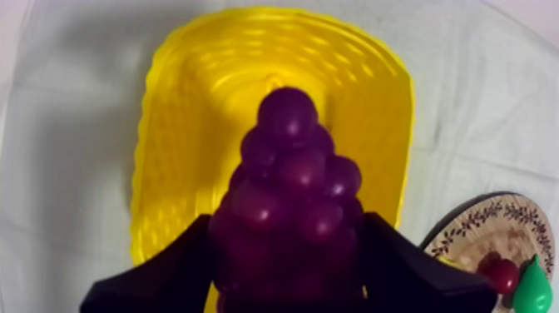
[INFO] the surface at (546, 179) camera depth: 364 mm
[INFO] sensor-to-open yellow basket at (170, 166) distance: 258 mm
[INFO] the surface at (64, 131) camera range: 301 mm
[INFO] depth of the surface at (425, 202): 344 mm
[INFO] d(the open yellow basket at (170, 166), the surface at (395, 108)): 187 mm
